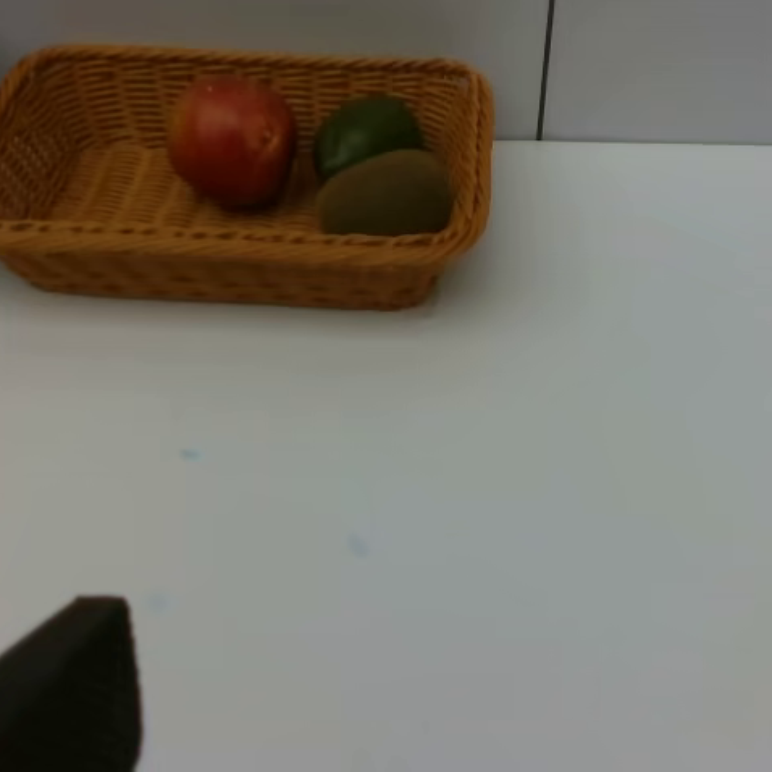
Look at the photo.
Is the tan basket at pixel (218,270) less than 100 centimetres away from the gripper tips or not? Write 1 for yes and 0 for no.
1
